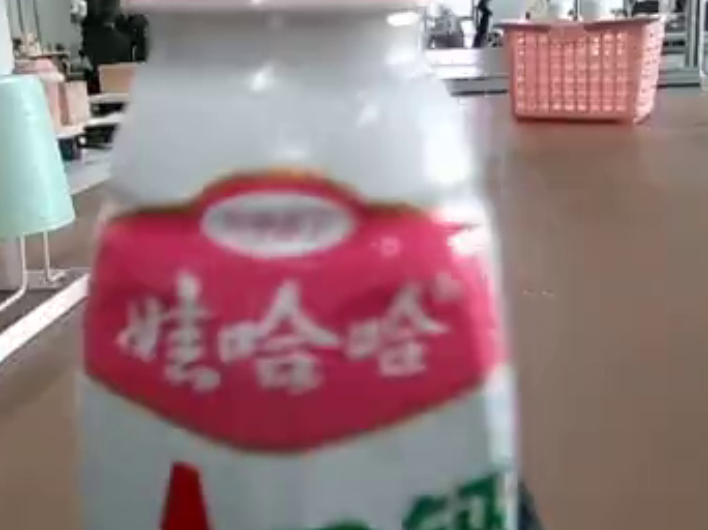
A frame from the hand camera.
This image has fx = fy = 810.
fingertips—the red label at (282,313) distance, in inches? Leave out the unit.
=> 3.5
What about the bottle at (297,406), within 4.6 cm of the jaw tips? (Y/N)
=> N
